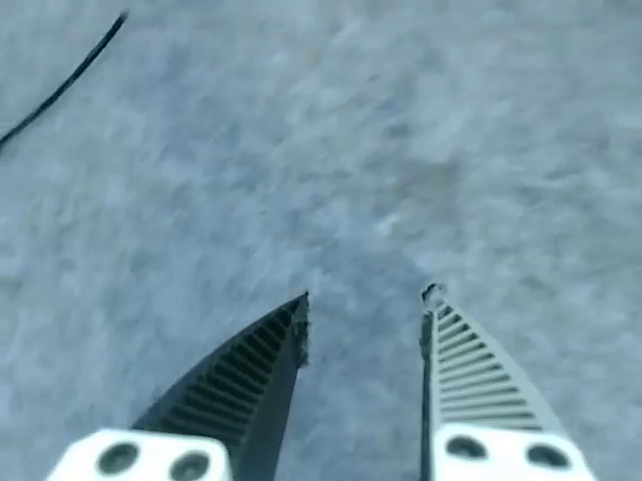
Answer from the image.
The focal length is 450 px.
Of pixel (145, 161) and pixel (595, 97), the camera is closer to pixel (595, 97).
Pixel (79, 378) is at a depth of 15.0 cm.
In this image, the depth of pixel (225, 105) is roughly 15.3 cm.
